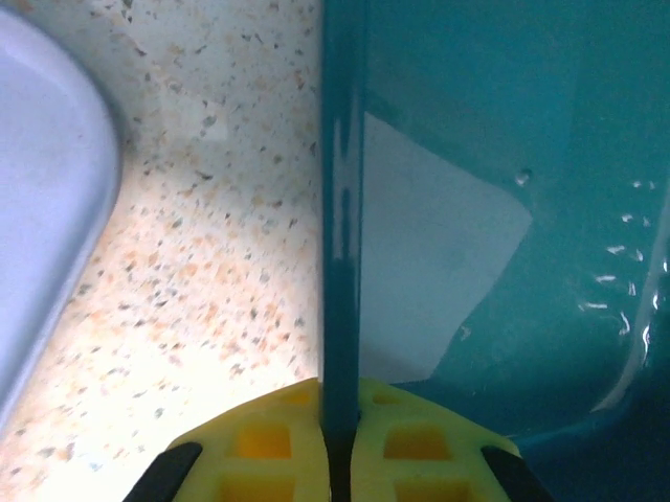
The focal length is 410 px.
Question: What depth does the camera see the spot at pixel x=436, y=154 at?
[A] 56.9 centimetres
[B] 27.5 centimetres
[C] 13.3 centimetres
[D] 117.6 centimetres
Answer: C

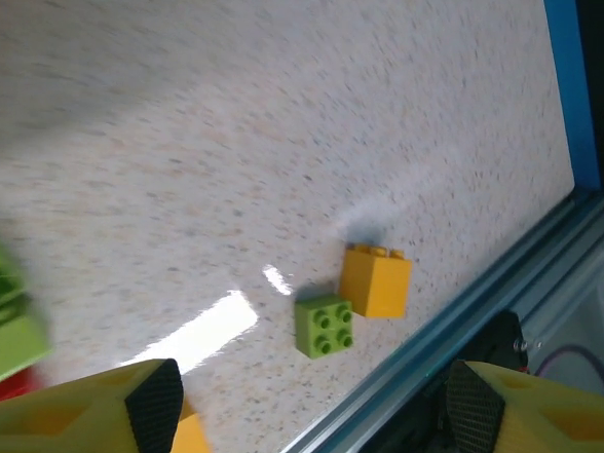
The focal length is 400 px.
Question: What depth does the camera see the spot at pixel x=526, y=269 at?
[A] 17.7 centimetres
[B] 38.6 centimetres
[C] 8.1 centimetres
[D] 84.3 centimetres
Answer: B

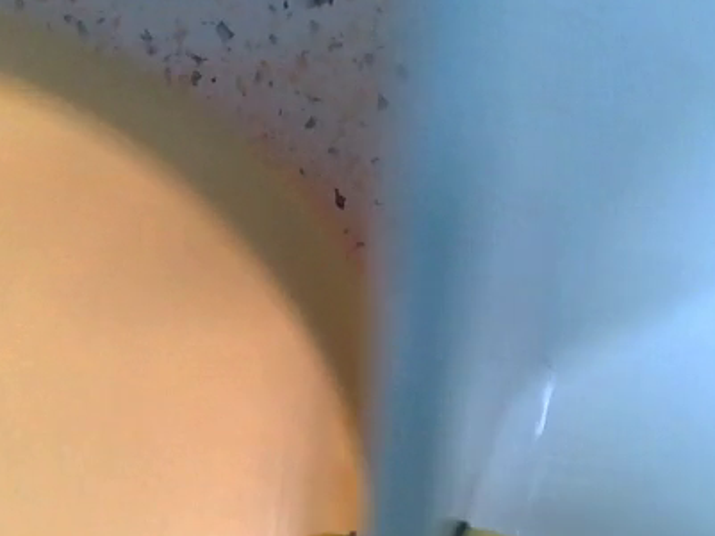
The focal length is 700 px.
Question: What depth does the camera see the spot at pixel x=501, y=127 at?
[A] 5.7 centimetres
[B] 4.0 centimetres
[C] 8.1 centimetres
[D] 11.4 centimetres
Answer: D

